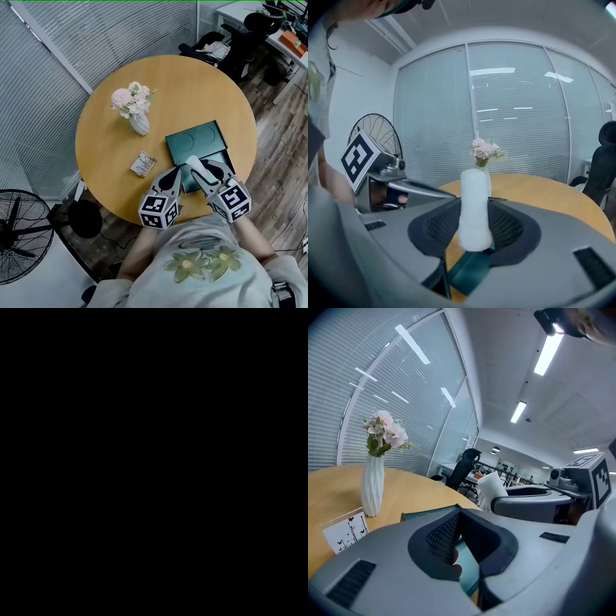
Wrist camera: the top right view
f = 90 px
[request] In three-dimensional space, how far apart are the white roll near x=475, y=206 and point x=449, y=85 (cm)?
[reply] approx. 113.4 cm
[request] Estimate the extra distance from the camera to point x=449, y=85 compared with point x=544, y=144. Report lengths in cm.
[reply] approx. 14.6 cm
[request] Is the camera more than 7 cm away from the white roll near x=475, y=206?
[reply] yes
